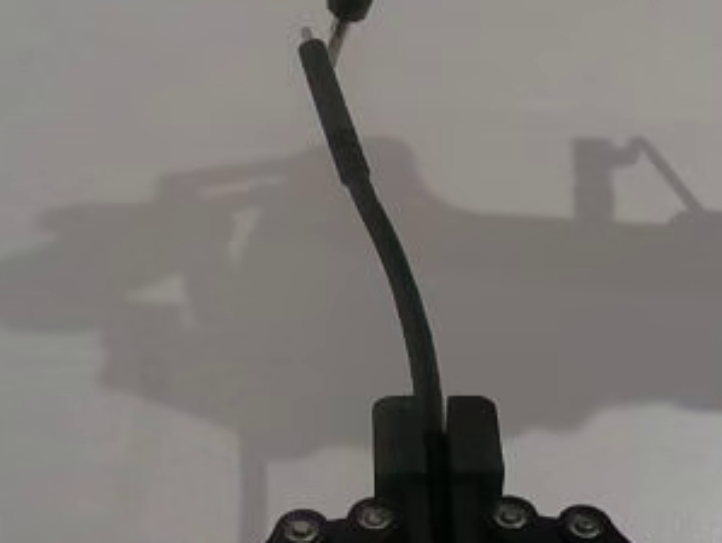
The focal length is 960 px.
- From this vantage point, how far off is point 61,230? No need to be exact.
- 0.27 m
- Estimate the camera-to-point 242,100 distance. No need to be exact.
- 0.30 m
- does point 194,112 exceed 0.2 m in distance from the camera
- yes
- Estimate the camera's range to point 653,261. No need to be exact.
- 0.26 m
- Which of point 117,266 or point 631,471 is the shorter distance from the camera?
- point 631,471
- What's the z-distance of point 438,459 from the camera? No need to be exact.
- 0.16 m
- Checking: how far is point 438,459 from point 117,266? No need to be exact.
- 0.13 m
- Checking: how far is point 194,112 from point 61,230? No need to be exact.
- 0.05 m
